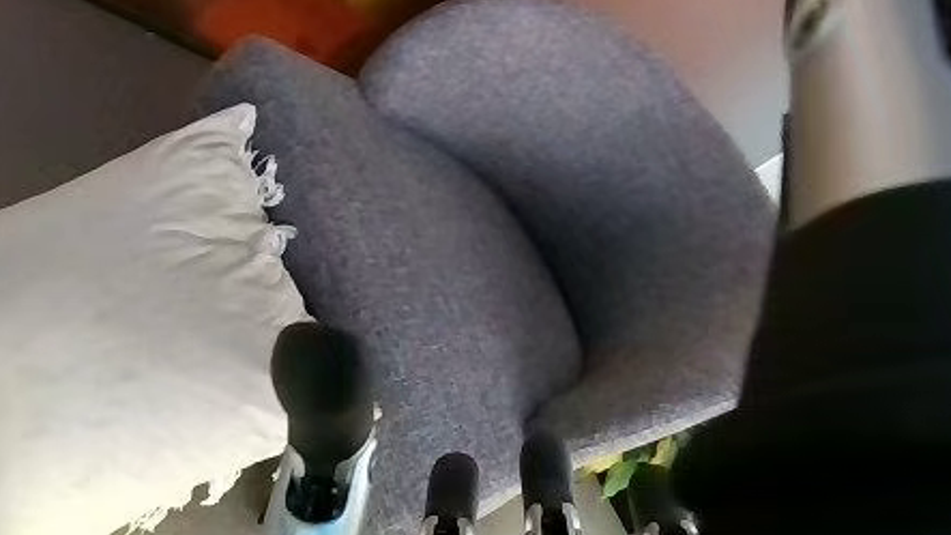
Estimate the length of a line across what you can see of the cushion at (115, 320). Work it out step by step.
Actual span ≈ 34.5 cm
Edges: (58, 187), (193, 499)
Span in pixels = √((193 - 58)² + (499 - 187)²) = 340 px
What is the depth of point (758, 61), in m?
1.31
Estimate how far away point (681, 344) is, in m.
0.93
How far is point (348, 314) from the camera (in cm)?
69.9
